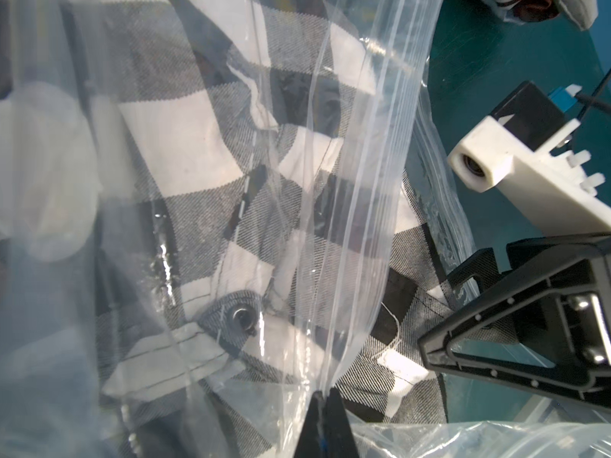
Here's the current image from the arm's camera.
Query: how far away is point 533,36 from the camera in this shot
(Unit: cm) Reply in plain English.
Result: Point 533,36 appears at a camera distance of 29.6 cm.
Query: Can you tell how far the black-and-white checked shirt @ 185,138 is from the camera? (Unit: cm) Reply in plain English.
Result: In camera coordinates, the black-and-white checked shirt @ 185,138 has a depth of 13.8 cm.
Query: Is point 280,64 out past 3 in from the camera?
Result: Yep
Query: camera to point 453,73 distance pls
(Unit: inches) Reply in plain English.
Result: The depth of point 453,73 is 9.6 in.
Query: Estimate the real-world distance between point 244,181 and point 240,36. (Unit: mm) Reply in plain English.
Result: As the crow flies, point 244,181 to point 240,36 is 77 mm.
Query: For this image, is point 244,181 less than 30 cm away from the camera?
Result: Yep
